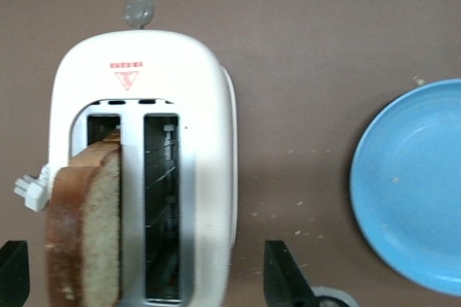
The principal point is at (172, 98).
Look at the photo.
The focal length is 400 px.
State the position of the bread relative to the fingertips of the gripper as x, y, z values in cm, with the camera axes being x right, y down, z forward.
(-3.6, 0.3, 4.3)
